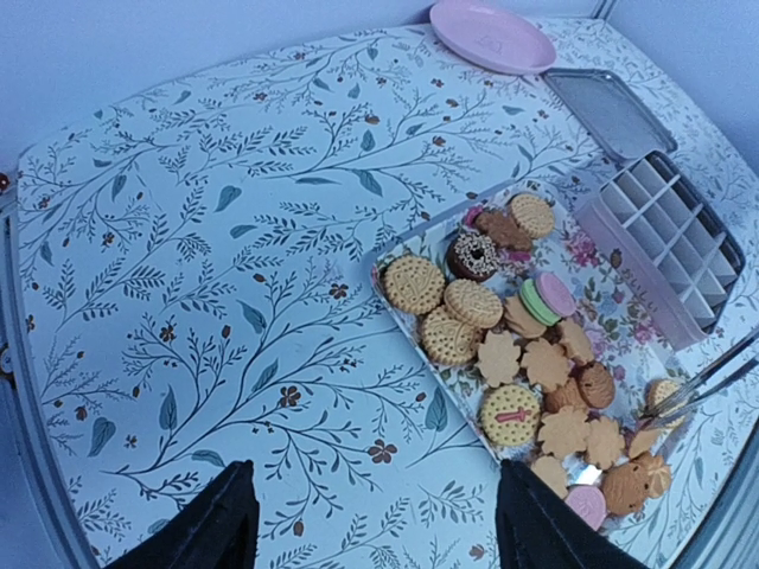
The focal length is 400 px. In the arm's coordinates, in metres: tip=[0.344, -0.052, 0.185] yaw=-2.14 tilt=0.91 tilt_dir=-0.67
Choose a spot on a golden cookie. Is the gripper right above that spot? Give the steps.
Golden cookie: at (448, 340)
Spot straight below the gripper: (341, 472)
Gap right in the picture ~ 0.076 m
Gap up in the picture ~ 0.095 m
Picture right, in the arm's axes = (cos(yaw), sin(yaw)) = (cos(-2.14), sin(-2.14)) = (-0.539, -0.842)
Picture up, in the arm's axes = (-sin(yaw), cos(yaw)) = (0.842, -0.539)
Move = gap right * picture right + gap up * picture up = 0.076 * (-0.539, -0.842) + 0.095 * (0.842, -0.539) = (0.039, -0.115) m
Goal = tip + move = (0.344, -0.052) + (0.039, -0.115) = (0.383, -0.167) m
Distance to move = sqrt(0.039**2 + (-0.115)**2) = 0.121 m
Lined up (within 0.02 m)? 0.121 >= 0.02, so no
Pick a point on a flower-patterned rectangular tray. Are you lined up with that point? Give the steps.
Flower-patterned rectangular tray: at (629, 343)
Spot straight below the gripper: (341, 472)
Gap right in the picture ~ 0.262 m
Gap up in the picture ~ 0.097 m
Picture right, in the arm's axes = (cos(yaw), sin(yaw)) = (cos(-2.14), sin(-2.14)) = (-0.539, -0.842)
Picture up, in the arm's axes = (-sin(yaw), cos(yaw)) = (0.842, -0.539)
Move = gap right * picture right + gap up * picture up = 0.262 * (-0.539, -0.842) + 0.097 * (0.842, -0.539) = (-0.060, -0.273) m
Goal = tip + move = (0.344, -0.052) + (-0.060, -0.273) = (0.284, -0.325) m
Distance to move = sqrt((-0.060)**2 + (-0.273)**2) = 0.280 m
Lined up (within 0.02 m)? 0.280 >= 0.02, so no
